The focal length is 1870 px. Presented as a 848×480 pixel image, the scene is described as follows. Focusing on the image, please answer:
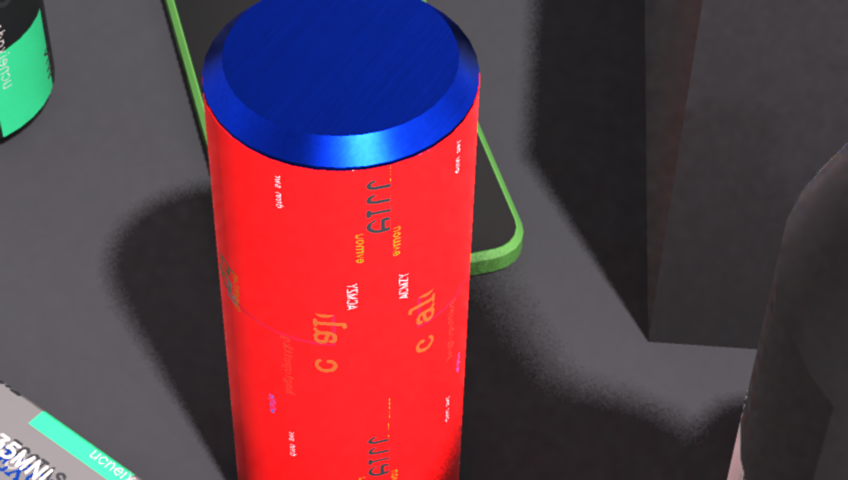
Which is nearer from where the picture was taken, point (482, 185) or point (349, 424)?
point (349, 424)

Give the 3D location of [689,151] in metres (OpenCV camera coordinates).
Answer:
(0.062, -0.021, 0.434)

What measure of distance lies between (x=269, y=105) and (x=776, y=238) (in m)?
0.16

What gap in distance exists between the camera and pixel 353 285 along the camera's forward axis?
36.2 centimetres

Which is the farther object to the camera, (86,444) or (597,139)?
(597,139)

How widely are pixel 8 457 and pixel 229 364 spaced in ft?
0.17

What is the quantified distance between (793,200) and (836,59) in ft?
0.14

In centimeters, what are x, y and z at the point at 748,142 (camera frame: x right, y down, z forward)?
(7.5, -2.2, 43.0)

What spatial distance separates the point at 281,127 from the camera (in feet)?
1.12

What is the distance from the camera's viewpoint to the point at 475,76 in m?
0.36

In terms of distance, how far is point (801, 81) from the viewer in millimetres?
416

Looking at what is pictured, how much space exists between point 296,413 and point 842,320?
0.18 meters

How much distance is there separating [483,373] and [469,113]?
0.14 meters

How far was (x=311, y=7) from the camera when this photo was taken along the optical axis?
36.4 cm

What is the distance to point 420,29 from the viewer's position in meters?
0.36

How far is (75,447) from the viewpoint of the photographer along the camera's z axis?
410mm

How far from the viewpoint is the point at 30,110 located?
1.727ft

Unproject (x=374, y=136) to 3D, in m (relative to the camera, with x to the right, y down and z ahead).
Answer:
(-0.009, -0.019, 0.340)

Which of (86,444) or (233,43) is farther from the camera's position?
(86,444)

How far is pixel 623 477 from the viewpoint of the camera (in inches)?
17.83

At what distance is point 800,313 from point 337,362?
6.14 inches

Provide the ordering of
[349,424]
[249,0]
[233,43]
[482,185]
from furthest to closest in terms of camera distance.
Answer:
[249,0], [482,185], [349,424], [233,43]

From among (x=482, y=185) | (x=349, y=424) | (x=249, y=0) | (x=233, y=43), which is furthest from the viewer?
(x=249, y=0)
